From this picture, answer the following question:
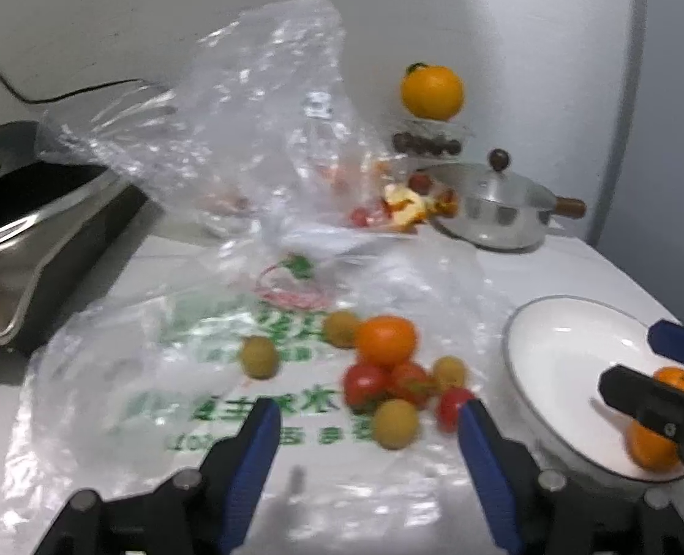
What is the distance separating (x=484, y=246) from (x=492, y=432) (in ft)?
1.176

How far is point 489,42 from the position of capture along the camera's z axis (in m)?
0.558

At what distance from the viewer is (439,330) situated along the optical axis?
0.256 m

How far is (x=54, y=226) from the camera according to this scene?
24.2 centimetres

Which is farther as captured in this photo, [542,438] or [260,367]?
[260,367]

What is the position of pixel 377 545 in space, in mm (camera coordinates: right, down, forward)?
(14, 119, 135)

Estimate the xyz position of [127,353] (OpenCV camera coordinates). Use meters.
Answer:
(-0.145, 0.048, 0.219)

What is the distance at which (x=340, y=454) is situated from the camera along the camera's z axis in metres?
0.181

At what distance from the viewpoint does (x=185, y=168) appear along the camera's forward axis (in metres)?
0.357

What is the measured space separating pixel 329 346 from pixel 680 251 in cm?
57.1

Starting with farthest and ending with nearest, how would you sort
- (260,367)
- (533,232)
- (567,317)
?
(533,232), (567,317), (260,367)

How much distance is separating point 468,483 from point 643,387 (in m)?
0.101

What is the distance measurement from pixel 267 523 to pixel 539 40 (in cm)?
83.8

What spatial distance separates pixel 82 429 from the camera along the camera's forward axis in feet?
0.556

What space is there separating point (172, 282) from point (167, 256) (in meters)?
0.118

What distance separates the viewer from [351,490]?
162 mm

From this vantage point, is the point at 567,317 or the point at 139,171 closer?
the point at 567,317

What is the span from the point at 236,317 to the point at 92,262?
0.201 metres

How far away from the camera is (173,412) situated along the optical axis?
195 mm

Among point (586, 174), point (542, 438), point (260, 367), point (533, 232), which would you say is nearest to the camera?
point (542, 438)

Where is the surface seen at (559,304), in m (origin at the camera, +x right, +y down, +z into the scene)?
(0.171, 0.018, 0.261)

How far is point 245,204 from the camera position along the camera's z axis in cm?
34.3

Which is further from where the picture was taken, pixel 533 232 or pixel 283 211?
pixel 533 232
